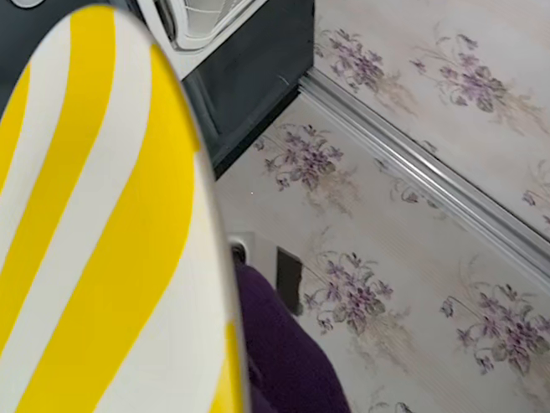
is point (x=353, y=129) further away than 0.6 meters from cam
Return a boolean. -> True
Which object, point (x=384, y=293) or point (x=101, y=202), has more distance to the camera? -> Point (x=384, y=293).
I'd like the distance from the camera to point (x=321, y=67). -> 0.891 meters.
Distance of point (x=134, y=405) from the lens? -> 0.141 meters.
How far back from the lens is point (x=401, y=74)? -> 0.765 meters.
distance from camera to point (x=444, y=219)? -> 0.846 meters.
